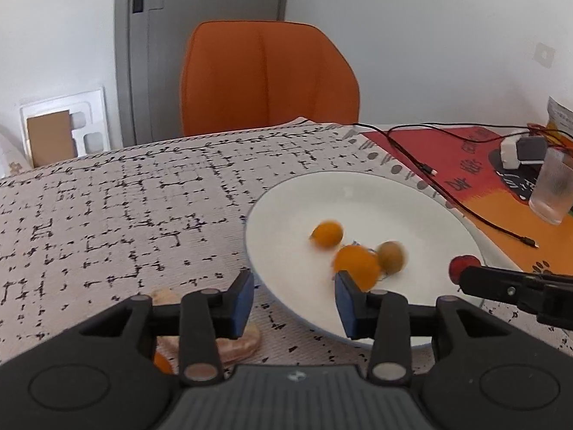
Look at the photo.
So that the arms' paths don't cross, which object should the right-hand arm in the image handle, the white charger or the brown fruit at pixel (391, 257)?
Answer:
the white charger
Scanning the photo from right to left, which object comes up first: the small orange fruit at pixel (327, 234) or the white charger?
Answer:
the white charger
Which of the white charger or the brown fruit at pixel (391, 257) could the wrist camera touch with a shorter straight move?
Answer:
the brown fruit
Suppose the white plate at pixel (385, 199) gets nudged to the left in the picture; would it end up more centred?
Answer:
yes
